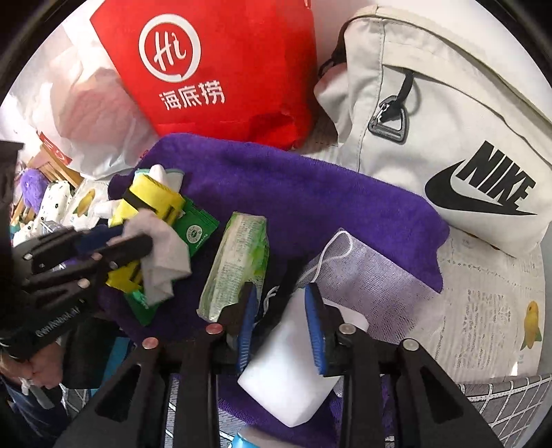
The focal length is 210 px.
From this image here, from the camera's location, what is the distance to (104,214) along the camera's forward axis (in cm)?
17.9

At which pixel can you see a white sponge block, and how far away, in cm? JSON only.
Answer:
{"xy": [289, 372], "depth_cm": 9.9}

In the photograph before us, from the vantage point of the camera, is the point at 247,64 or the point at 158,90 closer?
the point at 247,64

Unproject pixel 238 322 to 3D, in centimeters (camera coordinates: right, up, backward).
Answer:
(-1.8, -3.7, -8.3)

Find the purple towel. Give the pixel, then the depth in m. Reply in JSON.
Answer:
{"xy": [310, 193], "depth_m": 0.194}

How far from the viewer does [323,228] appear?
0.595ft

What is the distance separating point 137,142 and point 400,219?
37.1cm

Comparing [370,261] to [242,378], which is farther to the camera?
[370,261]

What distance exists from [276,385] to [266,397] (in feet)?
0.04

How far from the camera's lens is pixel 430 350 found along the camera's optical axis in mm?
126

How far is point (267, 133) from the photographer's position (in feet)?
0.68

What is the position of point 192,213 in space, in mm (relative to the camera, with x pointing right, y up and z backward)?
(-82, 20, -187)

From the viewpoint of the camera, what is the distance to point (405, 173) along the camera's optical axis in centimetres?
15.1

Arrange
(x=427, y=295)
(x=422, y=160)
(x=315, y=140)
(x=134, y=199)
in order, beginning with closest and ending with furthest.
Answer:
(x=427, y=295)
(x=422, y=160)
(x=134, y=199)
(x=315, y=140)

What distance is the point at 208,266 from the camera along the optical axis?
181mm

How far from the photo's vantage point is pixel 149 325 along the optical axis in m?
0.16

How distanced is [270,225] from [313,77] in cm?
17.4

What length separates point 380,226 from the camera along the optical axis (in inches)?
6.44

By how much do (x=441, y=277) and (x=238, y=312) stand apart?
0.15 meters
